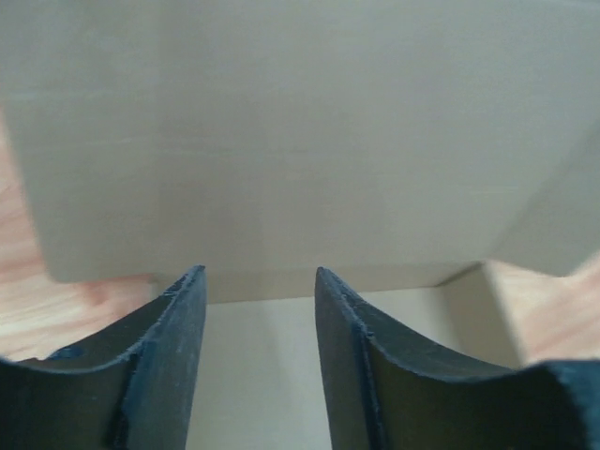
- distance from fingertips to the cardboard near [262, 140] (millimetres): 69
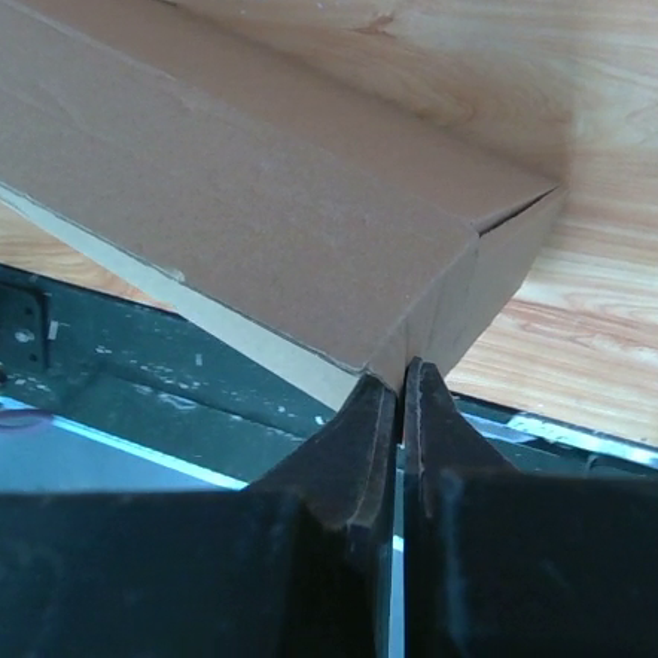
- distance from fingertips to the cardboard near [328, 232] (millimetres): 35
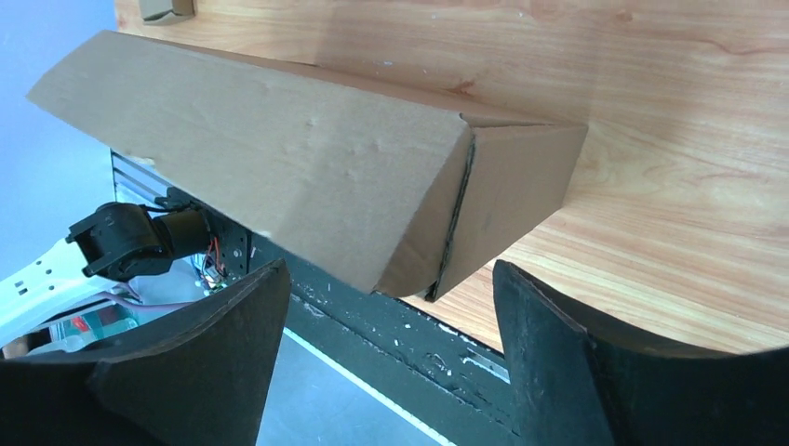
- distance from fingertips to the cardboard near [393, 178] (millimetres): 44
